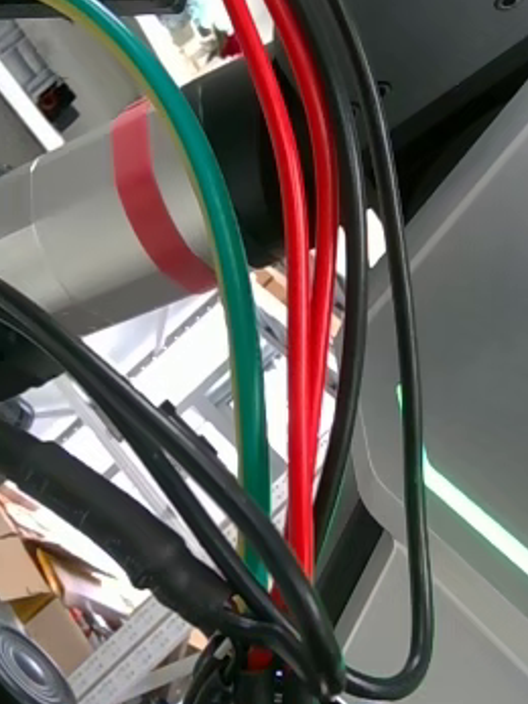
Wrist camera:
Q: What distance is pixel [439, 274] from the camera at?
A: Roughly 18.7 cm
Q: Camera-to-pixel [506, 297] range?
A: Roughly 17.7 cm
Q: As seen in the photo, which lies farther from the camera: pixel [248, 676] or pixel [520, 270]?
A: Pixel [520, 270]
